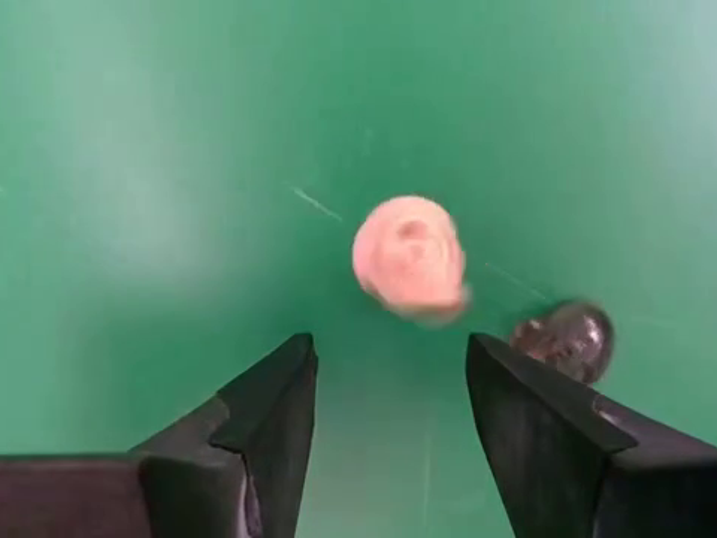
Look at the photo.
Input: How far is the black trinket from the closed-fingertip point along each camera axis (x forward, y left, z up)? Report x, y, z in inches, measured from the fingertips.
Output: (0.3, -1.7, 0.1)
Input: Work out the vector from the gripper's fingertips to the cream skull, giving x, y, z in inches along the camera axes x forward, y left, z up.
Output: (0.3, -0.2, 0.9)
